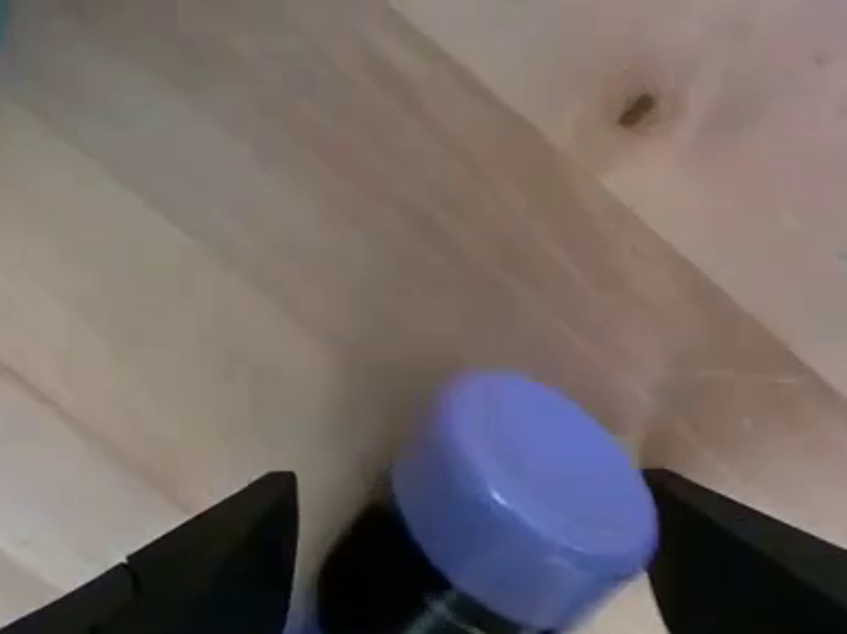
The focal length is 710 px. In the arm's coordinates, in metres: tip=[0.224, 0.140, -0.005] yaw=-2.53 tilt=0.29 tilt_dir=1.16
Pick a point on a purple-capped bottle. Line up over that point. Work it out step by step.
Purple-capped bottle: at (476, 563)
Going straight down, the gripper lands at: (486, 505)
Gap right in the picture ≈ 0.002 m
Gap up in the picture ≈ 0.010 m (measured parallel to the ground, though from here the point appears below the landing spot)
Picture right, in the arm's axes = (cos(yaw), sin(yaw)) = (cos(-2.53), sin(-2.53)) = (-0.819, -0.574)
Picture up, in the arm's axes = (-sin(yaw), cos(yaw)) = (0.574, -0.819)
Move = gap right × picture right + gap up × picture up = 0.002 × (-0.819, -0.574) + 0.010 × (0.574, -0.819) = (0.004, -0.009) m
New position = tip + move = (0.224, 0.140) + (0.004, -0.009) = (0.228, 0.131) m
Distance to move = √(0.004² + (-0.009)²) = 0.010 m
Lined up before moving (within 0.02 m)? 0.010 < 0.02, so yes
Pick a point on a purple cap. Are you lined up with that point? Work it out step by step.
Purple cap: at (520, 489)
Going straight down, the gripper lands at: (486, 505)
Gap right in the picture ≈ 0.006 m
Gap up in the picture ≈ 0.019 m
Picture right, in the arm's axes = (cos(yaw), sin(yaw)) = (cos(-2.53), sin(-2.53)) = (-0.819, -0.574)
Picture up, in the arm's axes = (-sin(yaw), cos(yaw)) = (0.574, -0.819)
Move = gap right × picture right + gap up × picture up = 0.006 × (-0.819, -0.574) + 0.019 × (0.574, -0.819) = (0.006, -0.019) m
New position = tip + move = (0.224, 0.140) + (0.006, -0.019) = (0.230, 0.121) m
Distance to move = √(0.006² + (-0.019)²) = 0.01992 m
Lined up (within 0.02 m)? 0.01992 < 0.02, so yes
